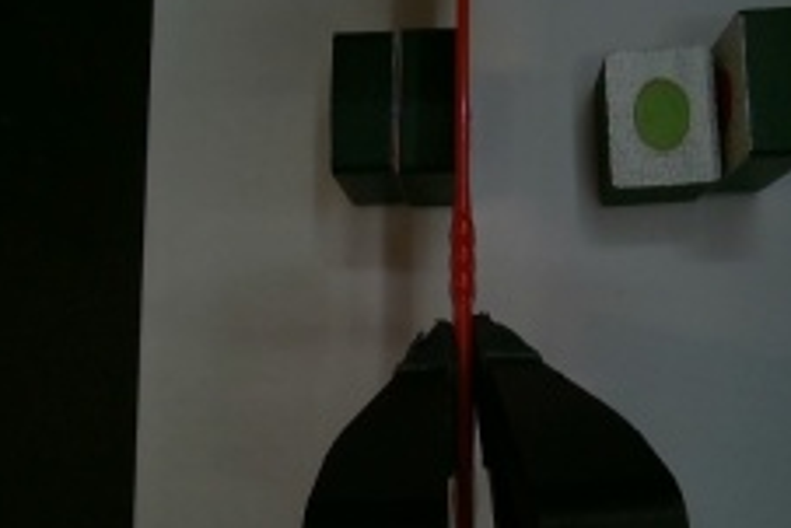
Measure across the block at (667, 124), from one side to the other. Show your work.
Actual span ≈ 3.9 cm
Edges: (599, 129), (714, 122)
Span in pixels = √((714 − 599)² + (129 − 122)²) = 115 px
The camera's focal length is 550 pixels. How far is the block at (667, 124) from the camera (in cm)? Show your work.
Depth = focal length × actual span ÷ span in pixels = 550 × 3.9 ÷ 115 = 18.7 cm
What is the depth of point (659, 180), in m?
0.186
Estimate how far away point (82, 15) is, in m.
0.229
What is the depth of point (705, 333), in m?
0.205
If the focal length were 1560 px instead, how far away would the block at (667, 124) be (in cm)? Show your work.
Depth = focal length × actual span ÷ span in pixels = 1560 × 3.9 ÷ 115 = 52.9 cm
